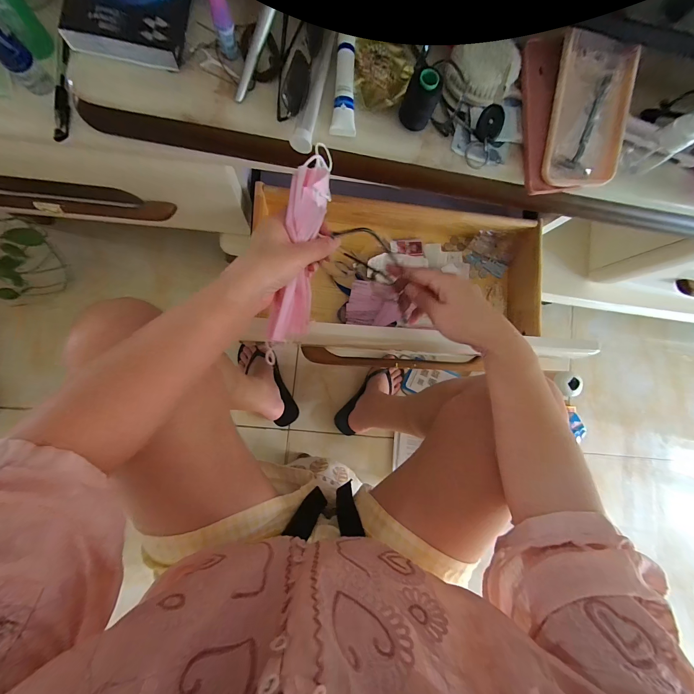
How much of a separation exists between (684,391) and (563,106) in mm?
1157

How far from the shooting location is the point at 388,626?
0.22m

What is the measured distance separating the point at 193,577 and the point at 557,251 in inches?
36.98

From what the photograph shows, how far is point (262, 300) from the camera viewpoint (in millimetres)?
300

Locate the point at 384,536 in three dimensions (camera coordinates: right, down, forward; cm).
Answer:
(5.0, 25.1, 39.5)

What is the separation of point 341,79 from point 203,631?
50.1 centimetres

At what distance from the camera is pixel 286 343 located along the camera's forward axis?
0.77 metres

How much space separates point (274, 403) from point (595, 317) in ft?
2.84

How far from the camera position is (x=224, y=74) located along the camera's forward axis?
0.33 m

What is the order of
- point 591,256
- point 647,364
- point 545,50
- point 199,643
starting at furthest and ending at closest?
point 647,364
point 591,256
point 545,50
point 199,643

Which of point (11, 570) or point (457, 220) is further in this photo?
point (457, 220)

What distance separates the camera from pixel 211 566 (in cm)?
24.4

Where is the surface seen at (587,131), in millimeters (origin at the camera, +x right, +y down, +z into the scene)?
(268, -240, 333)

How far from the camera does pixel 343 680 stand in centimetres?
15.9

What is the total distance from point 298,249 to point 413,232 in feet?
1.28

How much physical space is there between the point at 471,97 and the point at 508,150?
74 millimetres

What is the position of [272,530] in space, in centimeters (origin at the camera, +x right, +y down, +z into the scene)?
(-9.7, 23.9, 38.8)

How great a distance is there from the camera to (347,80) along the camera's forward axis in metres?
0.33

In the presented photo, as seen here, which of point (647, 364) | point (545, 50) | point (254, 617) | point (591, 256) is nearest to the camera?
point (254, 617)

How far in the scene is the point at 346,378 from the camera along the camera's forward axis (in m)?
0.82

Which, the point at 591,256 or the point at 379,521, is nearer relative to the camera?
the point at 379,521

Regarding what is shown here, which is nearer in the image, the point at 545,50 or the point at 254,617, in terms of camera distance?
the point at 254,617

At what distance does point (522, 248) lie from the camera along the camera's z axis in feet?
1.92
